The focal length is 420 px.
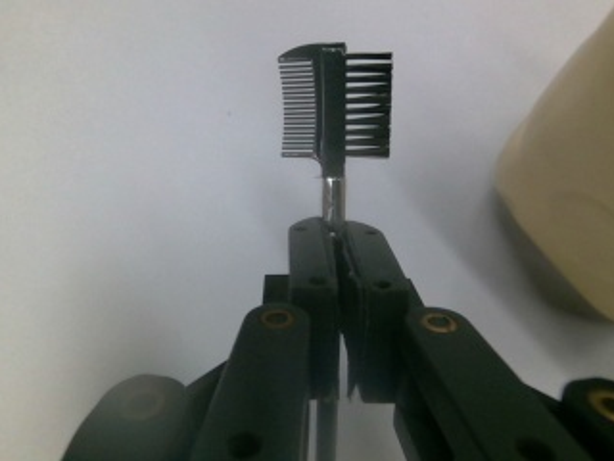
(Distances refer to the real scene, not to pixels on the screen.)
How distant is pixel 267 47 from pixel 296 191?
0.250ft

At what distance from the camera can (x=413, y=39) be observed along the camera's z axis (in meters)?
0.194

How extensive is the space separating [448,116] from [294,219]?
81mm

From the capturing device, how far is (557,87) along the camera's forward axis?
0.115 m

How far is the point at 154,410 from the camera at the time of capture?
0.052m

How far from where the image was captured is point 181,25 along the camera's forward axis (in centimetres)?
21.0

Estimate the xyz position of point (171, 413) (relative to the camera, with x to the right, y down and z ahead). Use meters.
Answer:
(-0.017, 0.023, 0.051)

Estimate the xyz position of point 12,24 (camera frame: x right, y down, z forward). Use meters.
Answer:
(-0.163, -0.114, 0.223)

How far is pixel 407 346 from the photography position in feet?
0.215

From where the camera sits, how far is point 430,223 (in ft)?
0.567

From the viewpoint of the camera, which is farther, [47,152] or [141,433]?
[47,152]

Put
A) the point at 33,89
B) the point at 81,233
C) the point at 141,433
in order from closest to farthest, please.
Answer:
1. the point at 141,433
2. the point at 81,233
3. the point at 33,89

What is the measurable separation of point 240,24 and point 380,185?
110 millimetres

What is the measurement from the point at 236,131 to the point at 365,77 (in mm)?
118

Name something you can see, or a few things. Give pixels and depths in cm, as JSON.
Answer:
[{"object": "brow comb", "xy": [334, 104], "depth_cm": 8.5}]

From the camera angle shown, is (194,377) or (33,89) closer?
(194,377)

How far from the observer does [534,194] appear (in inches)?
5.59

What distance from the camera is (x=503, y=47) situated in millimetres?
189
